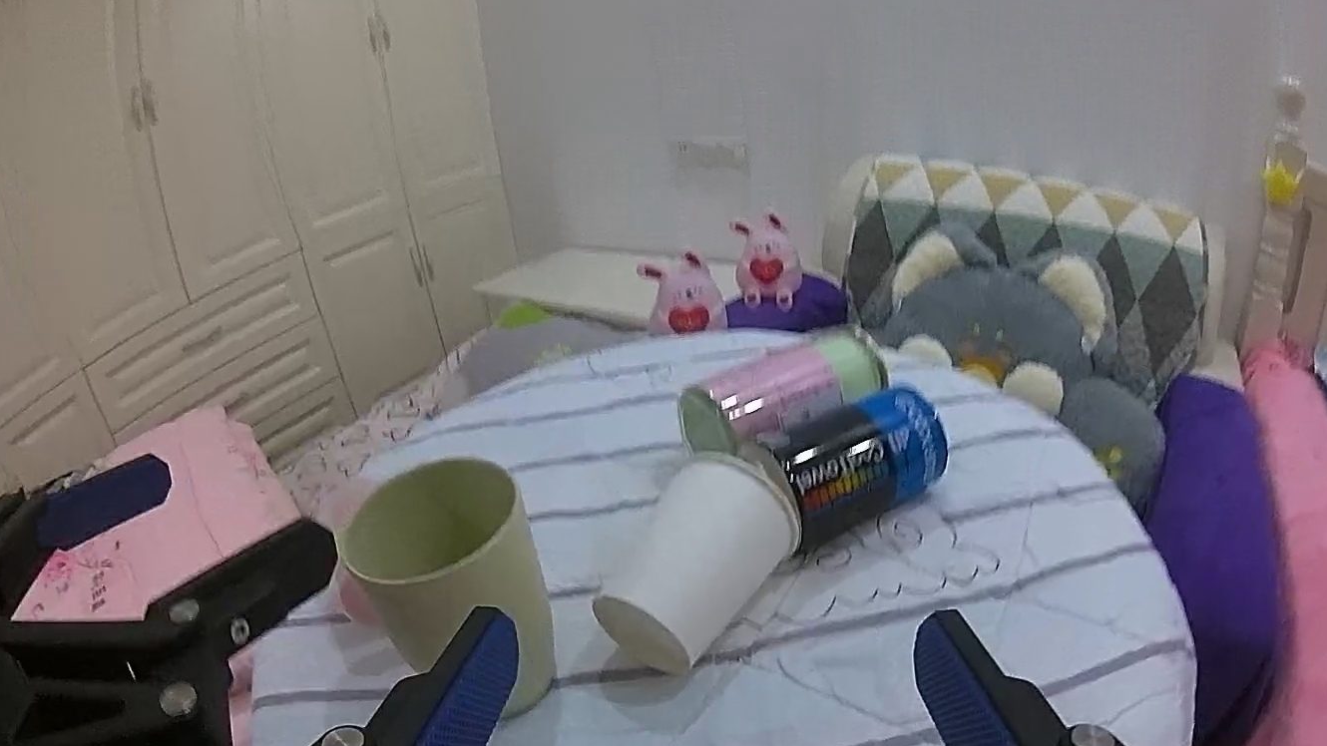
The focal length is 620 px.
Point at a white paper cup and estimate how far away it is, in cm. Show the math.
Location: (721, 529)
Opposite edges: (620, 645), (766, 476)
Size in the image = sqrt((766 - 620)**2 + (645 - 476)**2) = 223 px
True size ~ 10.2 cm
Depth = focal length * true size / size in the image = 620 * 10.2 / 223 = 28.4 cm
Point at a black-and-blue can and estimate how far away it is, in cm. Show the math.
Location: (876, 452)
Opposite edges: (828, 413), (880, 514)
Size in the image = sqrt((880 - 828)**2 + (514 - 413)**2) = 114 px
True size ~ 6.1 cm
Depth = focal length * true size / size in the image = 620 * 6.1 / 114 = 33.2 cm
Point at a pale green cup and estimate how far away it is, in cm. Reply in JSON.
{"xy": [438, 542], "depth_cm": 25.8}
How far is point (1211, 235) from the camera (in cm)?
73.7
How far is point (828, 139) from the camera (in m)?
1.193
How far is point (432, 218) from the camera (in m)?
1.788
